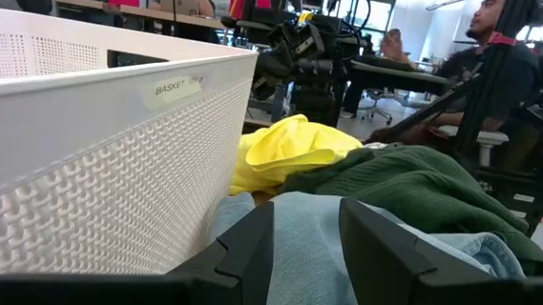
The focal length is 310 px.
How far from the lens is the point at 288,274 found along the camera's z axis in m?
0.201

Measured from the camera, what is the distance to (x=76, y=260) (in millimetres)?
108

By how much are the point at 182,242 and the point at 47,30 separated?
0.333 m

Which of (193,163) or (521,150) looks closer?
(193,163)

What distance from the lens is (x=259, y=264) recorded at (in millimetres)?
70

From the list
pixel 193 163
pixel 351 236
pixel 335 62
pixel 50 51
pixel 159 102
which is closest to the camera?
pixel 351 236

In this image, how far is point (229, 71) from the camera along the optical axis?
0.240 meters

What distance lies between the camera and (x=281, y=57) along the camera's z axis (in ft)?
1.836

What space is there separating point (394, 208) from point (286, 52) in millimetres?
333

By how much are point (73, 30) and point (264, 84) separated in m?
0.329

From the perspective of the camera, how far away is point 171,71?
0.448 ft

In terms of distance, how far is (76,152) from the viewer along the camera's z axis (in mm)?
94

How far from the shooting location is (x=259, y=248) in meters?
0.069

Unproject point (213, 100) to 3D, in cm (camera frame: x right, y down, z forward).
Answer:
(-4.0, -3.6, 21.9)

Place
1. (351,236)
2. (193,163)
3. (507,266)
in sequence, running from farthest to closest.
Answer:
1. (507,266)
2. (193,163)
3. (351,236)

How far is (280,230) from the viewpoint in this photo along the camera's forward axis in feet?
0.777

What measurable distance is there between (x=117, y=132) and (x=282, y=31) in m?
0.505

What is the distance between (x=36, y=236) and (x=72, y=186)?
0.016 metres

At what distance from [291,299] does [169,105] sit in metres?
0.134

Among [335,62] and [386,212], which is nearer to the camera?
[386,212]

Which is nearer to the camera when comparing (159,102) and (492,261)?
(159,102)

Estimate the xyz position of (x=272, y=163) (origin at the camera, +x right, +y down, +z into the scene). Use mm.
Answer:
(2, 14, 400)

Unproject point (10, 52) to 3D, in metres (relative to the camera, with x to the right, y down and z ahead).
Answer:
(-0.300, -0.115, 0.367)
